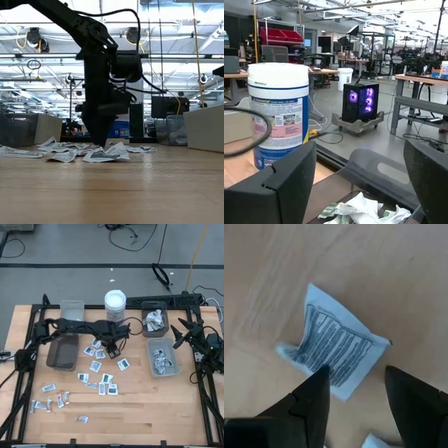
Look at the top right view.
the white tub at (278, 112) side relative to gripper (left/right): left
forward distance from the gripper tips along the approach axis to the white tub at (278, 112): 9.2 inches
